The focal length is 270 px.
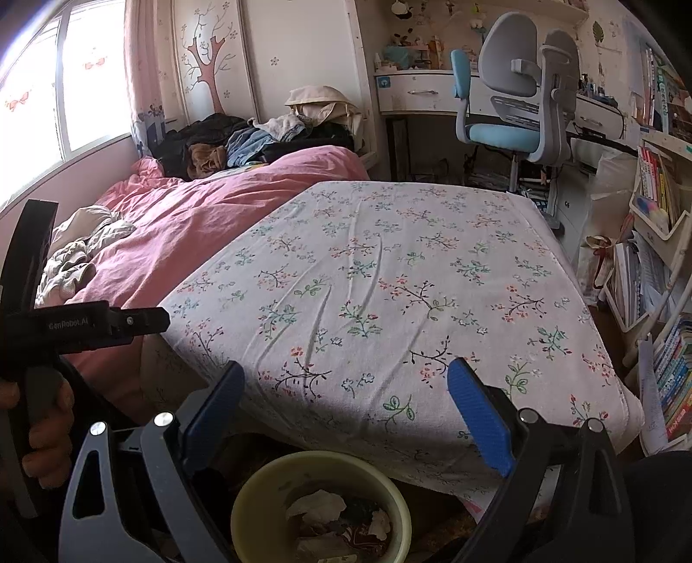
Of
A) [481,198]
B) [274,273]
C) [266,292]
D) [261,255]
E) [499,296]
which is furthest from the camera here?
[481,198]

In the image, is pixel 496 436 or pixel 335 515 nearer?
pixel 496 436

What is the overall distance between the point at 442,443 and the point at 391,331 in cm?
10.1

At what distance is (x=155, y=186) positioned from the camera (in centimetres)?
93.3

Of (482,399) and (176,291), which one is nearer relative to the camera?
(482,399)

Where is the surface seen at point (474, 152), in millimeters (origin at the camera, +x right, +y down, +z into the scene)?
(732, -790, 1246)

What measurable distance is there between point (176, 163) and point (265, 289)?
1.23 meters

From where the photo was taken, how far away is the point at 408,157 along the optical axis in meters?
1.53

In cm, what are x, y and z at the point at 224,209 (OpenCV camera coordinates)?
(-23.5, -15.8, 46.0)

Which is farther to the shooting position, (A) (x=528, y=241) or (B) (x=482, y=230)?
(B) (x=482, y=230)

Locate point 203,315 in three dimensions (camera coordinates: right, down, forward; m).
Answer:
(-0.154, 0.027, 0.258)

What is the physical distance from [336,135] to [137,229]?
2.645 feet

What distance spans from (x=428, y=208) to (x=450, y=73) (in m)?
0.90

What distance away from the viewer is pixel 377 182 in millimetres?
537

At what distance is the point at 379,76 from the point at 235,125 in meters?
0.74

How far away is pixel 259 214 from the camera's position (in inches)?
18.71

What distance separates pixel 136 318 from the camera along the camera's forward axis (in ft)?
0.43

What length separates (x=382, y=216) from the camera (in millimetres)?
408

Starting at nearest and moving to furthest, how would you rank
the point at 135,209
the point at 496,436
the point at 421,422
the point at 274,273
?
the point at 496,436 < the point at 421,422 < the point at 274,273 < the point at 135,209

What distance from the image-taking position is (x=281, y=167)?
63.8 cm

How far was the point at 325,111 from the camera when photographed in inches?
36.91

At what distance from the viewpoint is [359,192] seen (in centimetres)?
50.6

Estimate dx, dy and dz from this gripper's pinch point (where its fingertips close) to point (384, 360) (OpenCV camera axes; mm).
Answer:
(28, 15, 63)

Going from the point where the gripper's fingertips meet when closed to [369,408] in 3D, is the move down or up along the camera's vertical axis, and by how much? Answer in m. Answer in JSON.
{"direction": "down", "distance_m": 0.041}

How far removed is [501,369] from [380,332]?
102 mm

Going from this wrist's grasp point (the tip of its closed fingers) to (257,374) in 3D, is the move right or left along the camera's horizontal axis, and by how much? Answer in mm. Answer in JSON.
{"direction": "left", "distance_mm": 72}

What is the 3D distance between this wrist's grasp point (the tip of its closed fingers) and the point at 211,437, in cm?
7.5
